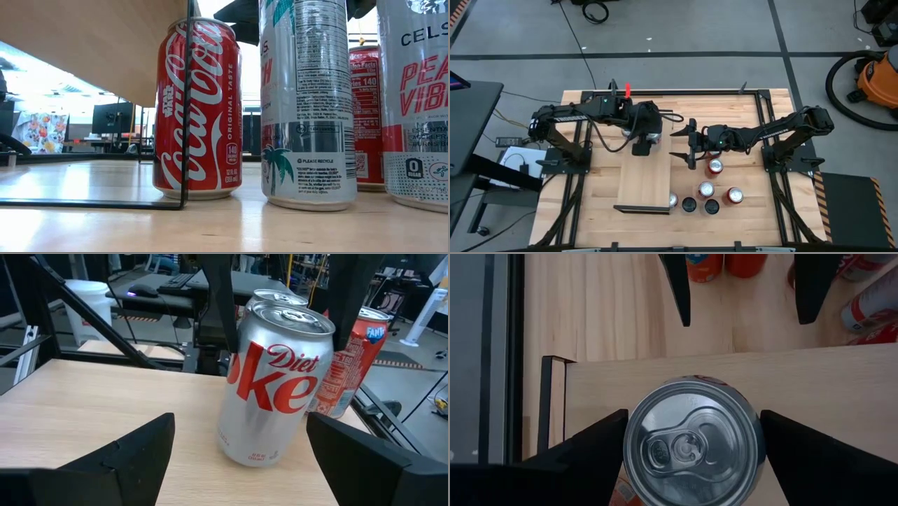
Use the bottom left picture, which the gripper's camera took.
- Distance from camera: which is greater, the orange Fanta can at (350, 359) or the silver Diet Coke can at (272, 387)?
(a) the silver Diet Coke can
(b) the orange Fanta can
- b
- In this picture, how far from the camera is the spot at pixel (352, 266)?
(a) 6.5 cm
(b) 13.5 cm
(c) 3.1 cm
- b
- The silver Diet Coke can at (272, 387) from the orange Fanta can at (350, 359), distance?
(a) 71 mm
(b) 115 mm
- b
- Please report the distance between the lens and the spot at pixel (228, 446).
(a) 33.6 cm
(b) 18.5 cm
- b
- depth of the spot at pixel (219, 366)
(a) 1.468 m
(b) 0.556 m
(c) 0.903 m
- b
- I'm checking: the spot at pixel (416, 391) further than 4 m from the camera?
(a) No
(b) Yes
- a
